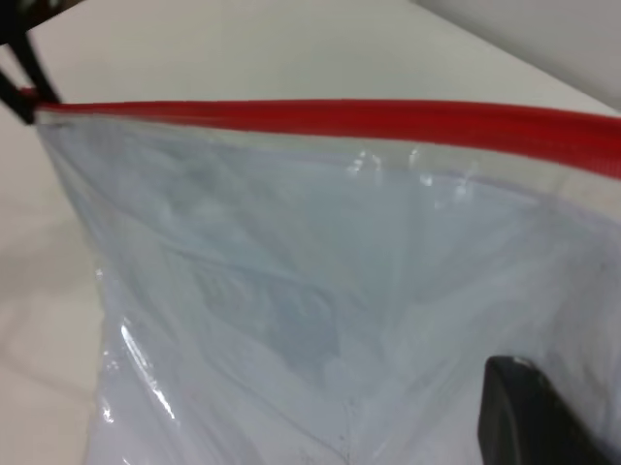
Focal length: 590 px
1. I'd like the distance from the camera to the point at (531, 443).
(a) 14.4 cm
(b) 9.2 cm
(c) 22.7 cm
(d) 5.9 cm
b
2. The point at (409, 46) or the point at (577, 37), which one's closer?
(a) the point at (577, 37)
(b) the point at (409, 46)
a
3. Find the distance between the point at (32, 320) and the camera.
(a) 21.8 cm
(b) 43.1 cm
b
4. Give me the depth of the point at (472, 73).
(a) 25.9 cm
(b) 88.2 cm
(c) 47.8 cm
c
